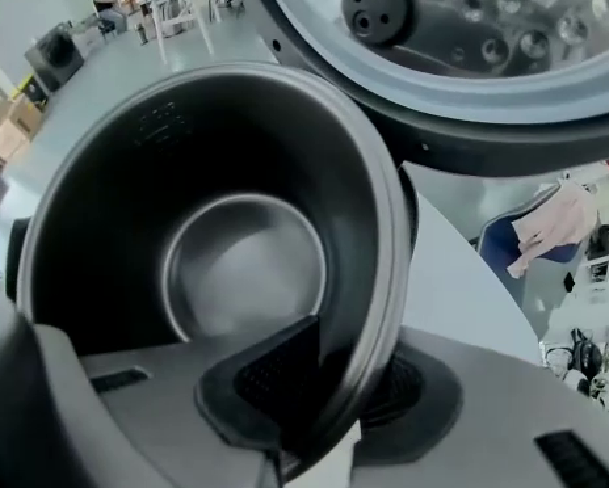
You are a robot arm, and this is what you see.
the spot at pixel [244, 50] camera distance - 146.9 centimeters
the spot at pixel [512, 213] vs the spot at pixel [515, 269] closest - the spot at pixel [512, 213]
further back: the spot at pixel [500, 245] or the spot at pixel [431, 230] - the spot at pixel [500, 245]
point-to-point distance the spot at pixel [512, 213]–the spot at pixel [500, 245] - 18.7 centimeters
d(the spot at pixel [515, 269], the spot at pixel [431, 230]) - 77.4 centimeters
